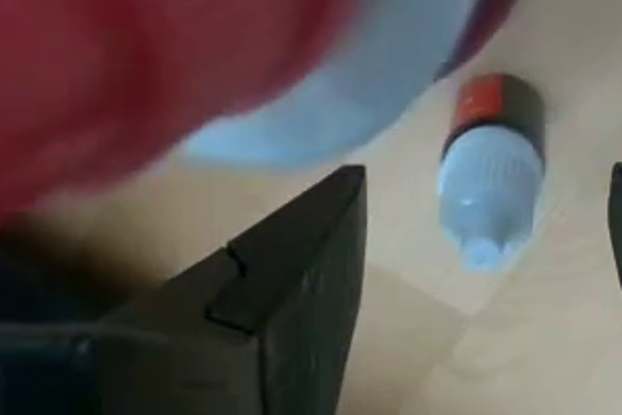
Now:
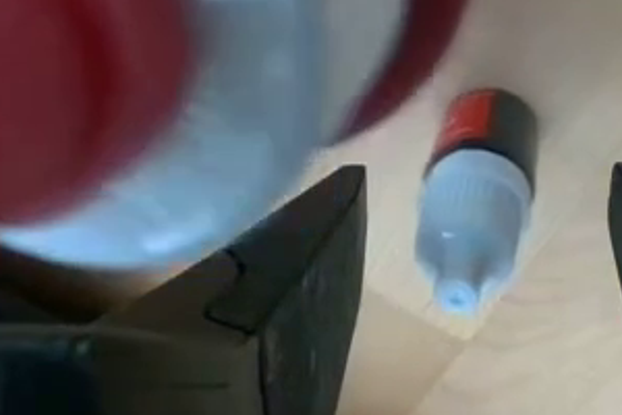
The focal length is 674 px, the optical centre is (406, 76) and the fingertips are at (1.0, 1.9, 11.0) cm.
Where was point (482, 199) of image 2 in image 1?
[499, 169]
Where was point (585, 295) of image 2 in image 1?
[592, 273]
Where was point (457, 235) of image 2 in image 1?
[477, 202]
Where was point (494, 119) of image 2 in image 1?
[506, 100]
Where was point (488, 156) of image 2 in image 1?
[503, 132]
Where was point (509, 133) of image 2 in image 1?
[520, 114]
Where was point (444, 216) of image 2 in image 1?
[464, 186]
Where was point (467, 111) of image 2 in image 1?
[481, 92]
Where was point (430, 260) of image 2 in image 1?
[453, 225]
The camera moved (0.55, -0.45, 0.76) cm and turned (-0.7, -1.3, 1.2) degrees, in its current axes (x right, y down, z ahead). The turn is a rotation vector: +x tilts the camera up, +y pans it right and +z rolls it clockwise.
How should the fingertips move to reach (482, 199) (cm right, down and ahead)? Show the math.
Match in image 1: (499, 169)
Lens distortion: small
Without the rotation = (499, 169) rotated by (0.7, 1.3, -1.2) degrees = (516, 159)
Shift in y = 159 - 199 = -40 px
Pixels from centre = 159 - 76 = 83 px
Depth = (focal length * move down - pixels from centre * move ahead) / shift = (674 * (-0.45) - 83 * 0.76) / (-40) = (-303.3 - 63.08) / (-40) = -366.38 / (-40) = 9.2 cm
Right of the camera = (x - centre x) * depth / focal length = (482 - 406) * 9.2 / 674 = 1.0 cm
Down from the camera = (y - centre y) * depth / focal length = (199 - 76) * 9.2 / 674 = 1.7 cm
From the fingertips = (right, down, depth) - fingertips = (1.0, 1.7, 9.2) - (1.0, 1.9, 11.0) = (0.0, -0.2, -1.8) cm
Would closing now pinch that exact spot? yes
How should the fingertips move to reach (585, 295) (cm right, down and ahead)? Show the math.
Match in image 1: (592, 273)
Lens distortion: small
Without the rotation = (592, 273) rotated by (0.7, 1.3, -1.2) degrees = (612, 261)
Shift in y = 261 - 295 = -34 px
Pixels from centre = 261 - 76 = 185 px
Depth = (focal length * move down - pixels from centre * move ahead) / shift = (674 * (-0.45) - 185 * 0.76) / (-34) = (-303.3 - 140.6) / (-34) = -443.9 / (-34) = 13.1 cm
Right of the camera = (x - centre x) * depth / focal length = (585 - 406) * 13.1 / 674 = 3.5 cm
Down from the camera = (y - centre y) * depth / focal length = (295 - 76) * 13.1 / 674 = 4.3 cm
From the fingertips = (right, down, depth) - fingertips = (3.5, 4.3, 13.1) - (1.0, 1.9, 11.0) = (2.5, 2.4, 2.1) cm
Would closing now pinch that exact spot? no
